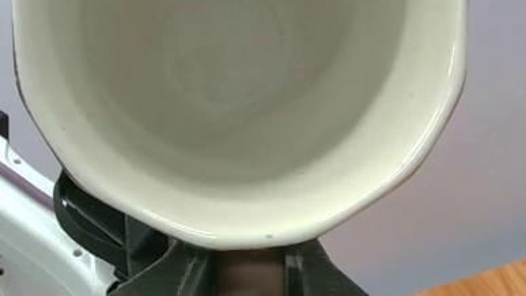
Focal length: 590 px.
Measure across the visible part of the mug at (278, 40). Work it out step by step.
Real size ≈ 7.7 cm
Edge pixels: (14, 40), (464, 40)
Size in pixels = 464 − 14 = 450 px
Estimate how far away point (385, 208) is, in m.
0.807
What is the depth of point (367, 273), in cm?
83.2
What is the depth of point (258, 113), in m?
0.139
